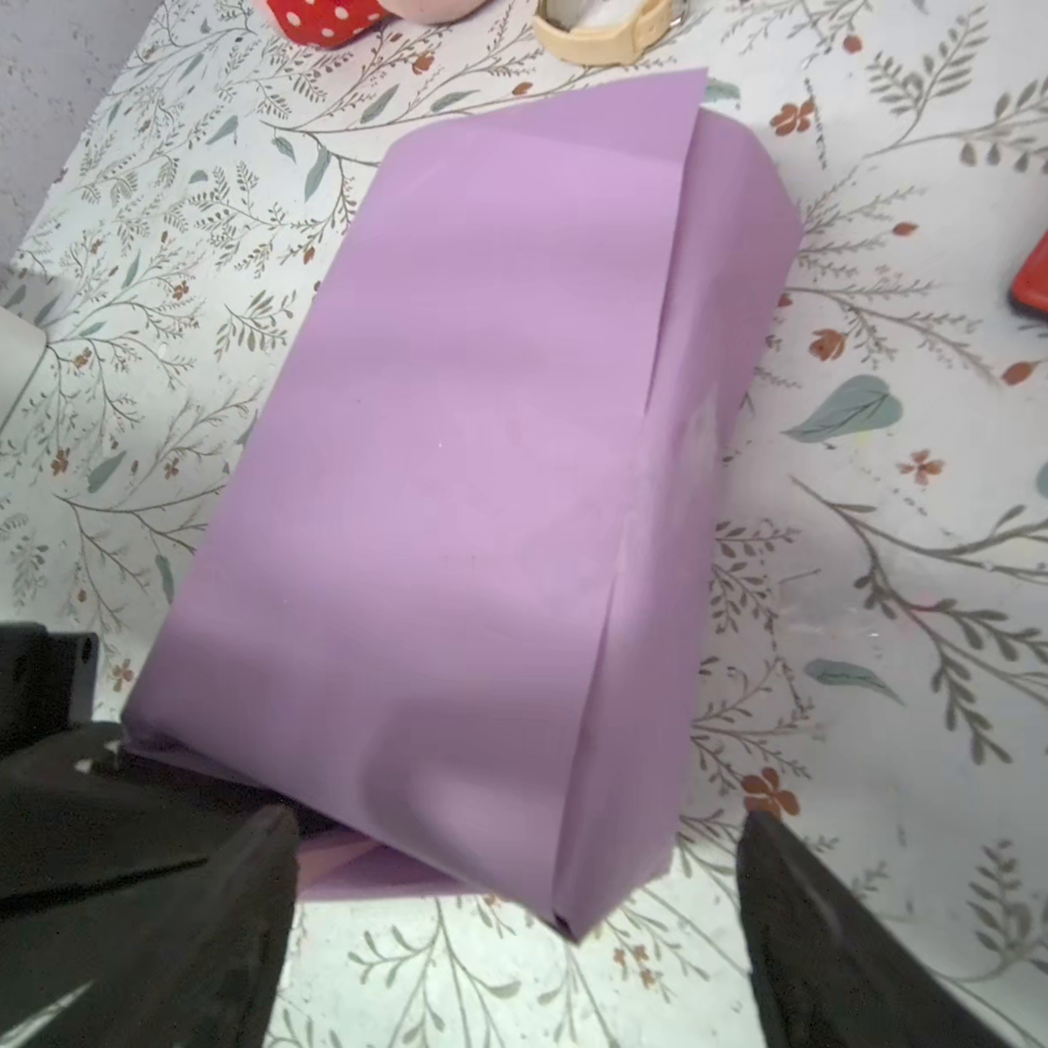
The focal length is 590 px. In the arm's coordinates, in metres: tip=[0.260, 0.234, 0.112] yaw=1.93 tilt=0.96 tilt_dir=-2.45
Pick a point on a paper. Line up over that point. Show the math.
Paper: at (455, 455)
Spot straight below the gripper: (548, 836)
Gap right in the image: about -0.020 m
Gap up in the image: about 0.077 m
Image right, in the arm's axes = (cos(yaw), sin(yaw)) = (cos(1.93), sin(1.93)) = (-0.352, 0.936)
Image up, in the arm's axes = (-sin(yaw), cos(yaw)) = (-0.936, -0.352)
Move = gap right * image right + gap up * image up = -0.020 * (-0.352, 0.936) + 0.077 * (-0.936, -0.352) = (-0.065, -0.046) m
Goal = tip + move = (0.260, 0.234) + (-0.065, -0.046) = (0.195, 0.188) m
Length of the move = sqrt((-0.065)^2 + (-0.046)^2) = 0.080 m
Lined up before the move (within 0.02 m)? 0.080 >= 0.02, so no
